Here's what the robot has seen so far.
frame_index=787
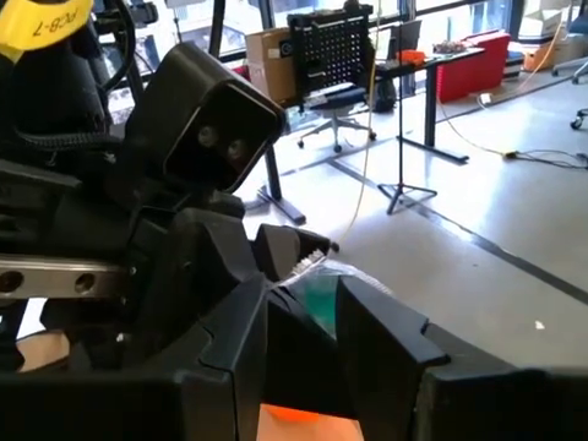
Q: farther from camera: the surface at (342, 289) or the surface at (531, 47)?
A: the surface at (531, 47)
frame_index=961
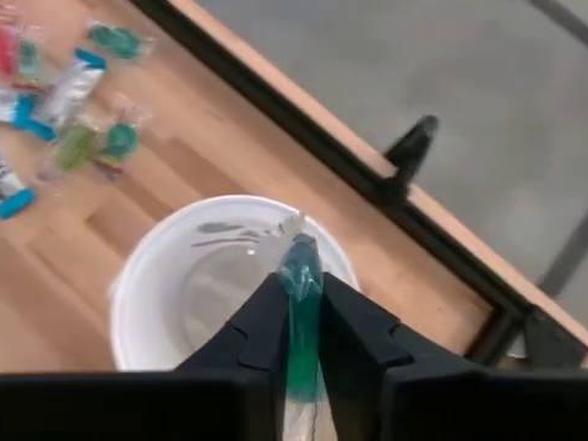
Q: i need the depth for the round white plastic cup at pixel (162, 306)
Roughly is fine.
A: about 0.3 m
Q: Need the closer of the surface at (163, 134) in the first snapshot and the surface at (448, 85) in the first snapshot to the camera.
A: the surface at (163, 134) in the first snapshot
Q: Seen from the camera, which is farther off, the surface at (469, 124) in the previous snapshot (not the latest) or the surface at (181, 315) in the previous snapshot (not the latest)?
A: the surface at (469, 124) in the previous snapshot (not the latest)
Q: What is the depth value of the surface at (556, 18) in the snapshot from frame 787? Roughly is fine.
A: about 4.7 m
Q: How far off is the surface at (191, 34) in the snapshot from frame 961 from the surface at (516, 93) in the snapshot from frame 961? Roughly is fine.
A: about 1.4 m
